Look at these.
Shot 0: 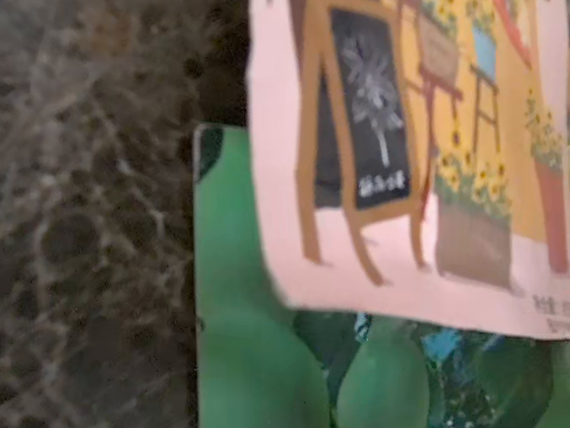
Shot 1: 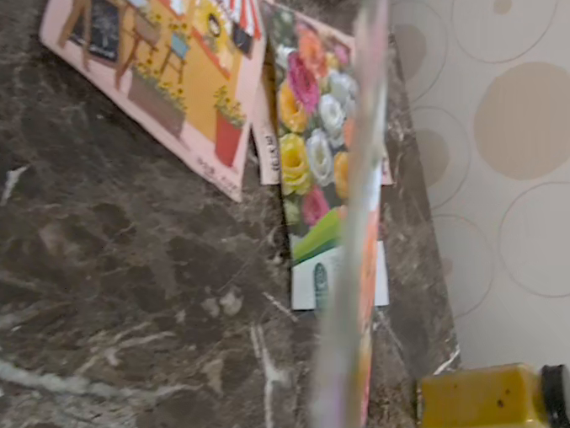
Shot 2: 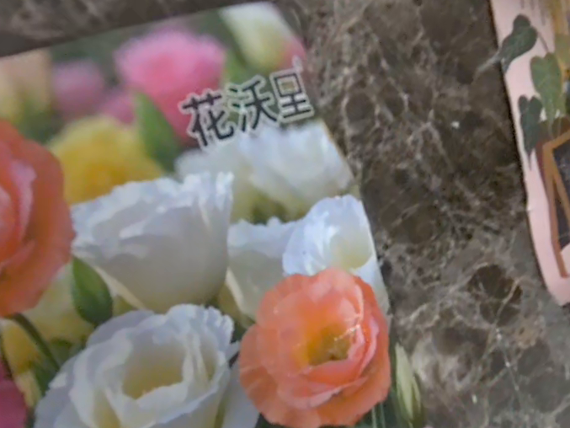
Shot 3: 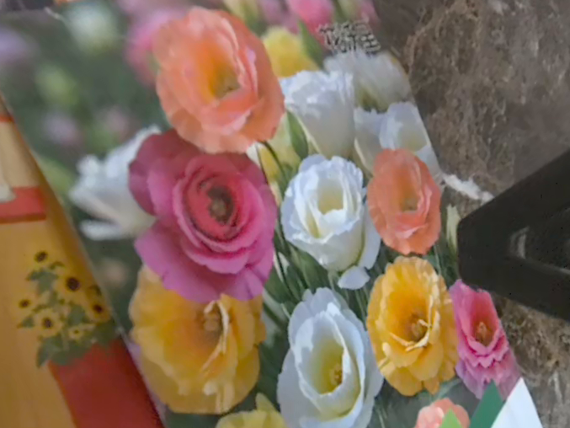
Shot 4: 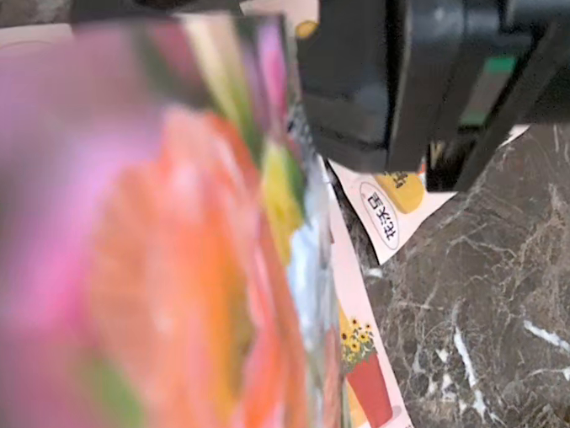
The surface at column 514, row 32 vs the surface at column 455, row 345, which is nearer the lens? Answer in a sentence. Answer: Depth-wise, of the surface at column 514, row 32 and the surface at column 455, row 345, the nearer is the surface at column 514, row 32.
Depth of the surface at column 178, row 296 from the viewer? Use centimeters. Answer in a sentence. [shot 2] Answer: By my estimate, the surface at column 178, row 296 is 10.0 centimetres from the camera.
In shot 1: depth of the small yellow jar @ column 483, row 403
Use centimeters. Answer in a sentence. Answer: By my estimate, the small yellow jar @ column 483, row 403 is 37.7 centimetres from the camera.
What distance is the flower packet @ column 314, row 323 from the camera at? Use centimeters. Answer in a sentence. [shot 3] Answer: The depth of the flower packet @ column 314, row 323 is 12.8 centimetres.
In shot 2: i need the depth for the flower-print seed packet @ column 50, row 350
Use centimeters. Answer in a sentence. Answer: The flower-print seed packet @ column 50, row 350 appears at a camera distance of 9.0 centimetres.
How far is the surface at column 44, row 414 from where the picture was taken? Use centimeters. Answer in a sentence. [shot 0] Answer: Relative to the camera, the surface at column 44, row 414 sits at a depth of 8.0 centimetres.
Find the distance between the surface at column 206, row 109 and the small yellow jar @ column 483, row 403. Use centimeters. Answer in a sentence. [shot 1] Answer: The surface at column 206, row 109 and the small yellow jar @ column 483, row 403 are 26.1 centimetres apart.
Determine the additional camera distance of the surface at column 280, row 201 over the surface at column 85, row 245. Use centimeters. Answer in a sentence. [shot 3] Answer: The range offset of the surface at column 280, row 201 beyond the surface at column 85, row 245 is 3.0 centimetres.
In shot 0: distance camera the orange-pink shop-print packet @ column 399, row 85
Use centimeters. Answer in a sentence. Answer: The range from the camera to the orange-pink shop-print packet @ column 399, row 85 is 10.3 centimetres.
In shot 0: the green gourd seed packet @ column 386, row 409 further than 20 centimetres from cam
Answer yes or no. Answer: no
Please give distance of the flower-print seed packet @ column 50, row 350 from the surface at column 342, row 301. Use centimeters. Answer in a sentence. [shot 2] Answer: The Euclidean distance from the flower-print seed packet @ column 50, row 350 to the surface at column 342, row 301 measures 5.4 centimetres.
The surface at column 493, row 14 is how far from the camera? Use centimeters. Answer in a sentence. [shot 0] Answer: The surface at column 493, row 14 is at a depth of 12.5 centimetres.
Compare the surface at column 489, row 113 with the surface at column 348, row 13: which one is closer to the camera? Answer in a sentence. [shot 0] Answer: When the surface at column 489, row 113 and the surface at column 348, row 13 are compared by distance to the camera, the closer is the surface at column 348, row 13.
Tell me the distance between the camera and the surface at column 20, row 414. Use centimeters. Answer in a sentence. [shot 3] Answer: Measured from the camera, the surface at column 20, row 414 is 9.1 centimetres away.
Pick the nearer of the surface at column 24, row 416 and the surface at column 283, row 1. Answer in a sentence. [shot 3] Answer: Of the two, the surface at column 24, row 416 and the surface at column 283, row 1, the one nearest the camera is the surface at column 24, row 416.
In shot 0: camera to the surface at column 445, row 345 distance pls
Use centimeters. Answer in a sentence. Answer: The surface at column 445, row 345 is at a depth of 11.7 centimetres.
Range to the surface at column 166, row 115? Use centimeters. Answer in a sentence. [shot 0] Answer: The range from the camera to the surface at column 166, row 115 is 9.3 centimetres.
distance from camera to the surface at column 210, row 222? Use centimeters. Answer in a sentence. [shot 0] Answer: The camera is separated from the surface at column 210, row 222 by 9.4 centimetres.
